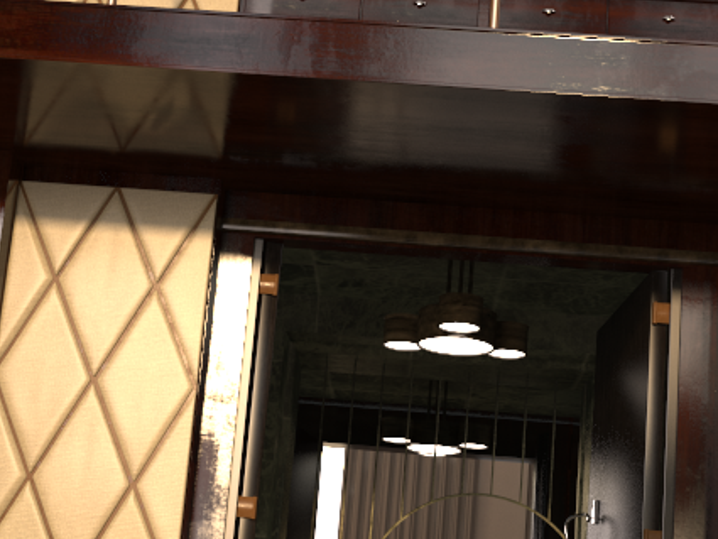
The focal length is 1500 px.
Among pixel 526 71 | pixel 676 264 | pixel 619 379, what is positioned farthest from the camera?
pixel 619 379

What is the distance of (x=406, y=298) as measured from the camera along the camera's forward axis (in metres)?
5.94

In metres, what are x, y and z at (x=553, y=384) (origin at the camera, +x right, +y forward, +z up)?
(0.80, 6.22, -0.48)

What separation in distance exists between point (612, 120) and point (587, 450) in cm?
247

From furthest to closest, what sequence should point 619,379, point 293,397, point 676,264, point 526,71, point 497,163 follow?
point 293,397 > point 619,379 > point 676,264 > point 497,163 > point 526,71

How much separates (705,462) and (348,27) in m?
1.64

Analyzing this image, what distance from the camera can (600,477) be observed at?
4948mm

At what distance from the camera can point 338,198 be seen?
457cm

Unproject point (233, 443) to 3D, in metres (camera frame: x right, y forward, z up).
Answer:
(-0.37, 4.38, -0.51)

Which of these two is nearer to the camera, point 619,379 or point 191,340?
point 191,340

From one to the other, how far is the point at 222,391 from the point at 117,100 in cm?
94

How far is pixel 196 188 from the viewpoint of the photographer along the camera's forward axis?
14.7 ft

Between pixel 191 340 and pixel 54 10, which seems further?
pixel 191 340

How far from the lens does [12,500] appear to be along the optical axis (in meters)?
4.19

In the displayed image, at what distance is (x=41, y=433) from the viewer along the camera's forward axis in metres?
4.23

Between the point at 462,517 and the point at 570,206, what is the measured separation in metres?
1.99

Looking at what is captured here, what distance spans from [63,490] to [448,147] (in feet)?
4.73

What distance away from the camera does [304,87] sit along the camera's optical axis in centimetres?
379

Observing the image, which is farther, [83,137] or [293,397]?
[293,397]

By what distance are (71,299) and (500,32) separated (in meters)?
1.48

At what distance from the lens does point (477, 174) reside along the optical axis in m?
4.29

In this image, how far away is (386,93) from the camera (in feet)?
12.4

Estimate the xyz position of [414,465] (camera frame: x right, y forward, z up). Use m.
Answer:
(0.23, 6.13, -0.81)
